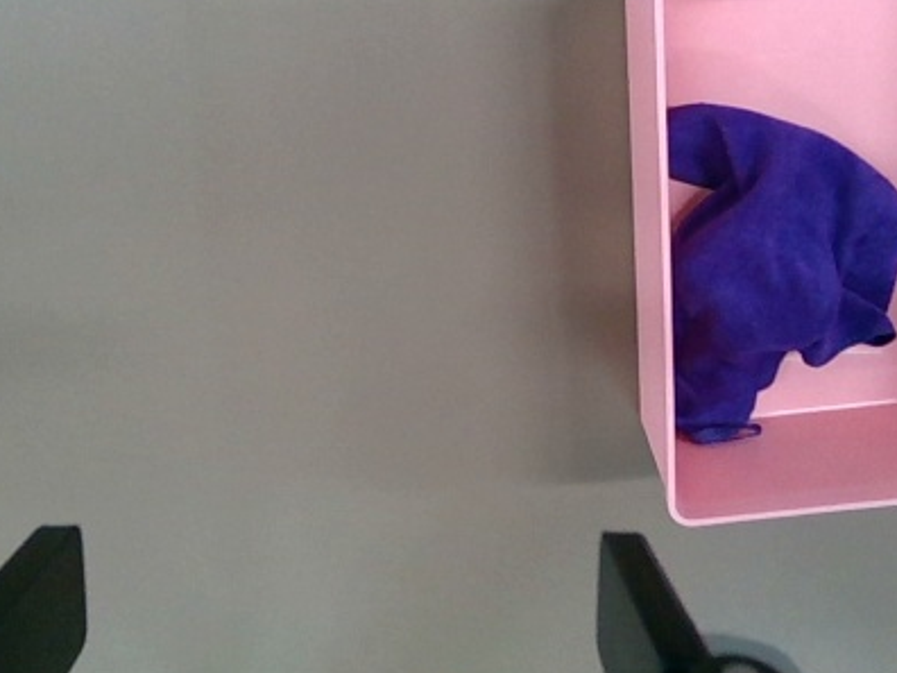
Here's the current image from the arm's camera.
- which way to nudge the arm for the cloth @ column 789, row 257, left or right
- Right.
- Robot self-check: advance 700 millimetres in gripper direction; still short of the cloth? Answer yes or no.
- No.
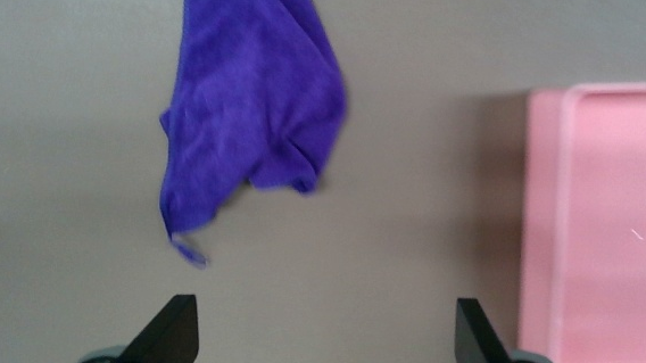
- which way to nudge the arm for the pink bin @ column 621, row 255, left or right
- Right.
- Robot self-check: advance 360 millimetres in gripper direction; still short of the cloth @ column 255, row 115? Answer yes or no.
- No.
